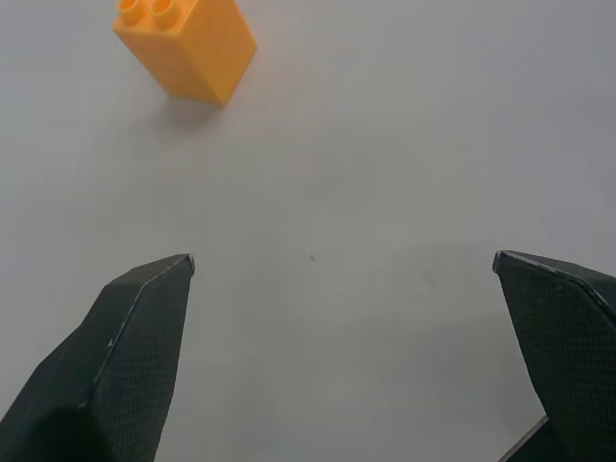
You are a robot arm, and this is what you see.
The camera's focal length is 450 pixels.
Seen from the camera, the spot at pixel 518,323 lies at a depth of 9.2cm.
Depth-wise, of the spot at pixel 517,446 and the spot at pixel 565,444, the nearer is the spot at pixel 565,444.
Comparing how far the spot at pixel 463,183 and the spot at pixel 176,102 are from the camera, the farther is the spot at pixel 176,102.
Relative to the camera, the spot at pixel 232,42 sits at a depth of 16.7cm.
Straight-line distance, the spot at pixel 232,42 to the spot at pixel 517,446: 15.5cm.
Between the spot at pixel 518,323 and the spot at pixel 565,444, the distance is 2.3cm.
